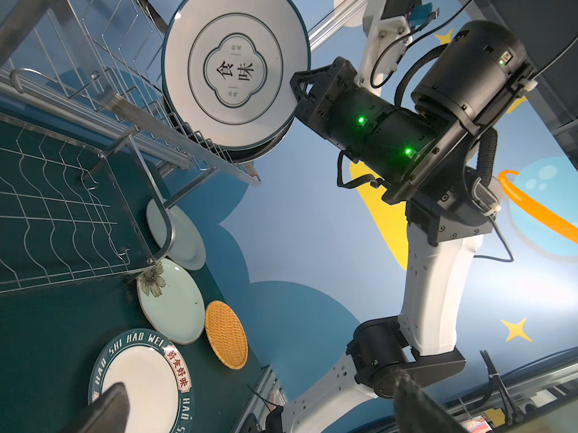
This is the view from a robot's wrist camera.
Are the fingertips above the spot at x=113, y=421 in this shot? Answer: Yes.
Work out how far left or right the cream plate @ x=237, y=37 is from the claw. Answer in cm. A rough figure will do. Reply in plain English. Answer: The side-to-side move that centers the gripper on the cream plate @ x=237, y=37 is 3 centimeters left.
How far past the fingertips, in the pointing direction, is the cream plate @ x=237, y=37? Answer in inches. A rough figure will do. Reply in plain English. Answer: Measured along the approach axis, the fingertips are short of the cream plate @ x=237, y=37 by 14 inches.
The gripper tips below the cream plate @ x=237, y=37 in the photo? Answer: Yes.
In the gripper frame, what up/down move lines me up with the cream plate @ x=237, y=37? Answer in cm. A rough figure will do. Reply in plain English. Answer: The gripper's vertical error to the cream plate @ x=237, y=37, expressed in its own frame, is 15 centimeters up.
